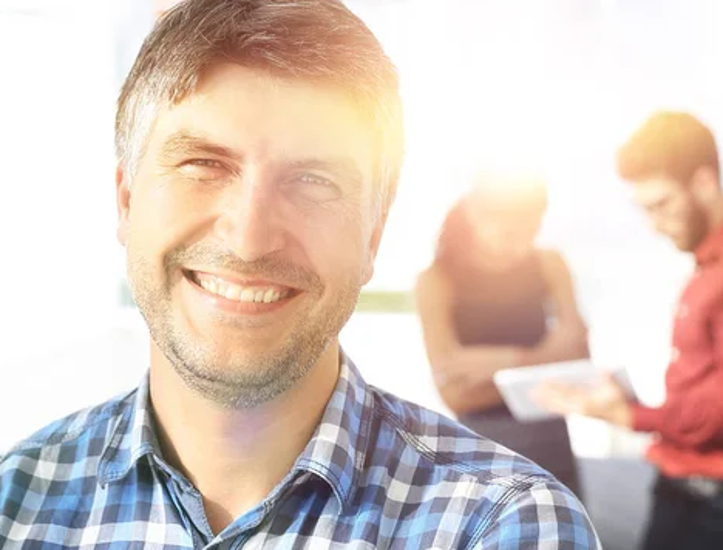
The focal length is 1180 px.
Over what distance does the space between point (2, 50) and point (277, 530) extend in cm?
132

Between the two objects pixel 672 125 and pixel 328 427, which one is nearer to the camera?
pixel 328 427

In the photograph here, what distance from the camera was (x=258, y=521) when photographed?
3.79 ft

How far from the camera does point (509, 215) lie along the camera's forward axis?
2.61 m

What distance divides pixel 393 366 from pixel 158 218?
1.37 m

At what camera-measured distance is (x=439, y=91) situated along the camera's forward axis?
260 cm

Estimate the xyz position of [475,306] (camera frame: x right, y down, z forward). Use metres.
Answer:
(0.24, 0.07, 2.46)

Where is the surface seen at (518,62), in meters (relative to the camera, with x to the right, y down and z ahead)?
(0.35, -0.47, 2.64)

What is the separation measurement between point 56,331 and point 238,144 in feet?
4.12

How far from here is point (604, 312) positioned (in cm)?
264

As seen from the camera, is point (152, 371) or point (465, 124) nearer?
point (152, 371)

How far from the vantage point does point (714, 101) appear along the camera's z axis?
8.67 ft

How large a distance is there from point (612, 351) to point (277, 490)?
5.19ft

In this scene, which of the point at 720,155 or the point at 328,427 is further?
the point at 720,155

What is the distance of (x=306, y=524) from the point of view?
1.17 m

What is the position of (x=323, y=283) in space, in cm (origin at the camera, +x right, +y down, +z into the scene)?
(-4, 1, 119)

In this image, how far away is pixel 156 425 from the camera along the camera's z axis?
126cm

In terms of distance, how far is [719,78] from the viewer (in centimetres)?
264

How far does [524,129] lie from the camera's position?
2675 mm

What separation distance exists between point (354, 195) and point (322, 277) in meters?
0.09

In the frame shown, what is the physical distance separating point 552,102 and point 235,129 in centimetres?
162
